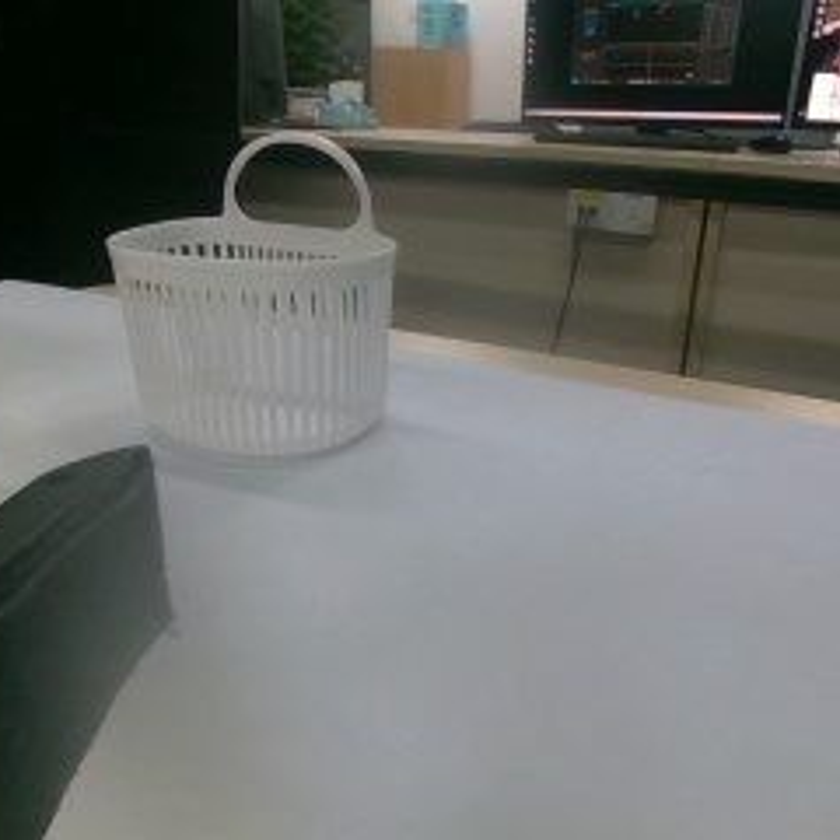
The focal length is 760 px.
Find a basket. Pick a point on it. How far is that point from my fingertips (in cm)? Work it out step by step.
Where the fingertips would meet: pixel (524, 463), depth ≈ 11.2 cm
Basket: pixel (257, 330), depth ≈ 32.8 cm
Forward = object depth - fingertip depth = 32.8 - 11.2 = 21.6 cm
Right of the fingertips ≈ -9.8 cm
Down from the fingertips ≈ -4.4 cm
Straight-line distance = sqrt(forward^2 + right^2 + down^2) = sqrt(21.6^2 + (-9.8)^2 + (-4.4)^2) = 24.1 cm
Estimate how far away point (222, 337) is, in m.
0.33
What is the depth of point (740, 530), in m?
0.31
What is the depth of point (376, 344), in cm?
36.4
